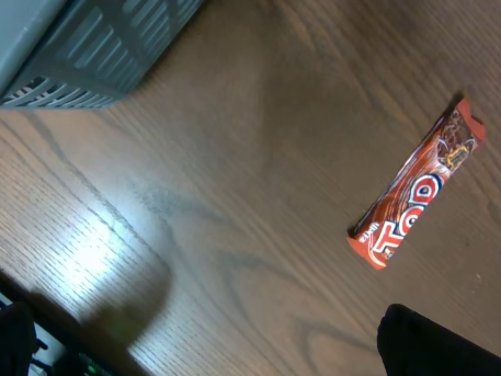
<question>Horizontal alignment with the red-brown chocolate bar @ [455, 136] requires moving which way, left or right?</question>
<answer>Right.</answer>
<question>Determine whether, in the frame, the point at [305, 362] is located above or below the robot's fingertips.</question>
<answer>Below.</answer>
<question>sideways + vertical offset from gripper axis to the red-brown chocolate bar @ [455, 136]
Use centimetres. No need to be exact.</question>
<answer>Right by 25 centimetres, then down by 3 centimetres.</answer>
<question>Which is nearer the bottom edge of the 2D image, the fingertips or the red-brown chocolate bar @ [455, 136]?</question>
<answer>The fingertips.</answer>
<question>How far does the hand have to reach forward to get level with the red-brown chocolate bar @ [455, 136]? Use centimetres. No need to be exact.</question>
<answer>Roughly 27 centimetres.</answer>
